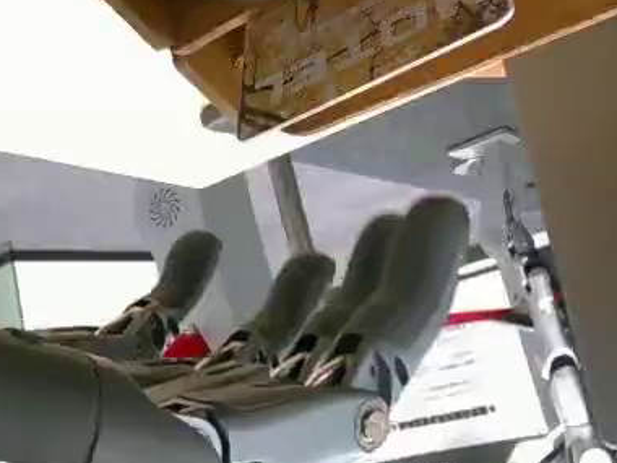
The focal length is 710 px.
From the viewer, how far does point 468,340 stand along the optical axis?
606.8 cm

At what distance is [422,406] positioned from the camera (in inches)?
241.88

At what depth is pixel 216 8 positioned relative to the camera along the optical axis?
0.157 m

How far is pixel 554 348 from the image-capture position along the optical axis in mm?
1908

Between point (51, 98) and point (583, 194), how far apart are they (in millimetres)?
320

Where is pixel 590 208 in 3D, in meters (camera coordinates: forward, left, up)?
(0.277, -0.112, 0.009)

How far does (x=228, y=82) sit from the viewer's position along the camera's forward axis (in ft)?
0.581

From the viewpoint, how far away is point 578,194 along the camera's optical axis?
282 millimetres

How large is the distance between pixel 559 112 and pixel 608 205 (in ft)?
0.161

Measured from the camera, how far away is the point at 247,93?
13.9cm

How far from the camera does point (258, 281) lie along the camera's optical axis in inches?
61.08

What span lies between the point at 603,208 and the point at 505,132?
342.1cm

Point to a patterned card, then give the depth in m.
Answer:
[379, 10], 0.129 m

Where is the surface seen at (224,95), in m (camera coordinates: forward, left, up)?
(0.177, 0.021, 0.034)
